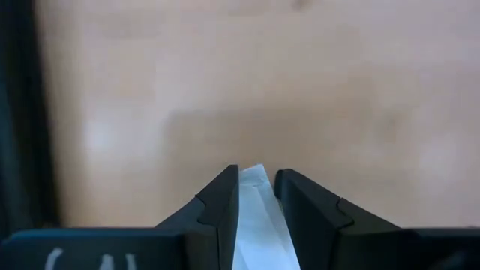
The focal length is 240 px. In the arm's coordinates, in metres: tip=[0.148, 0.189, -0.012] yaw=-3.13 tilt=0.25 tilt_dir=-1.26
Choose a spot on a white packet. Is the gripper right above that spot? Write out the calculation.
White packet: at (257, 217)
Spot straight below the gripper: (264, 179)
Offset right in the picture ≈ -0.003 m
Offset up in the picture ≈ -0.017 m
Picture right, in the arm's axes = (cos(yaw), sin(yaw)) = (cos(-3.13), sin(-3.13)) = (-1.000, -0.012)
Picture up, in the arm's axes = (-sin(yaw), cos(yaw)) = (0.012, -1.000)
Move = offset right · picture right + offset up · picture up = -0.003 · (-1.000, -0.012) + (-0.017) · (0.012, -1.000) = (0.003, 0.017) m
Target = tip + move = (0.148, 0.189) + (0.003, 0.017) = (0.151, 0.206) m
Distance to move = √(0.003² + 0.017²) = 0.017 m
Lined up (within 0.02 m)? 0.017 < 0.02, so yes
